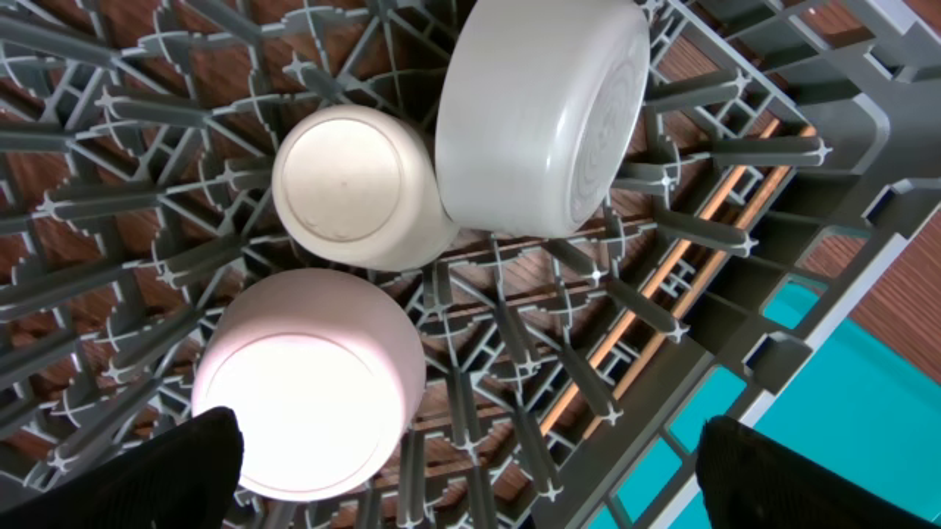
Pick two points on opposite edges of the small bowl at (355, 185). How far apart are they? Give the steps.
Real size ≈ 6.0 cm
Edges: (283, 223), (430, 164)
Apparent size = √((430 - 283)² + (223 - 164)²) = 158 px
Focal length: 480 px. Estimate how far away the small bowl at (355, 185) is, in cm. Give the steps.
Depth = focal length × real size / apparent size = 480 × 6.0 / 158 = 18.2 cm
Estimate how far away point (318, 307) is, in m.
0.220
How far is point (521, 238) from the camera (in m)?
0.295
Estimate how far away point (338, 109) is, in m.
0.169
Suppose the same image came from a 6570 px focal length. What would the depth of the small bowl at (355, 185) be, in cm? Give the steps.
Depth = focal length × real size / apparent size = 6570 × 6.0 / 158 = 249.5 cm
